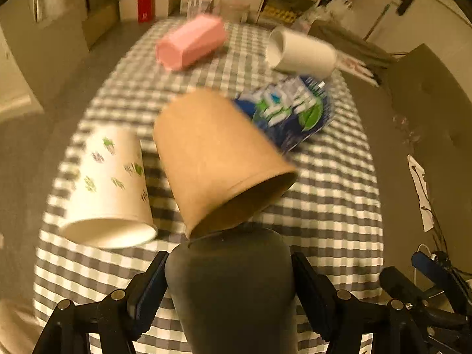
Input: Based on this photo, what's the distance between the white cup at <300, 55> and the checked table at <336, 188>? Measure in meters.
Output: They're about 0.192 m apart.
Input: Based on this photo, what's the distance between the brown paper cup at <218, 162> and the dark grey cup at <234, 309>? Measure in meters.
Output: They're about 0.074 m apart.
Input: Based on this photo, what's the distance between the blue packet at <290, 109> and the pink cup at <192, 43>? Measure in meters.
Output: They're about 0.160 m apart.
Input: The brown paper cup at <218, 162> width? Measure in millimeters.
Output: I'd say 67 mm.
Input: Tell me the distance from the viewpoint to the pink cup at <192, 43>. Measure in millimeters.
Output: The camera is 189 mm from the pink cup at <192, 43>.
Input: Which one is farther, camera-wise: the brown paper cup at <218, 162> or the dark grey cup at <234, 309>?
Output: The brown paper cup is deeper.
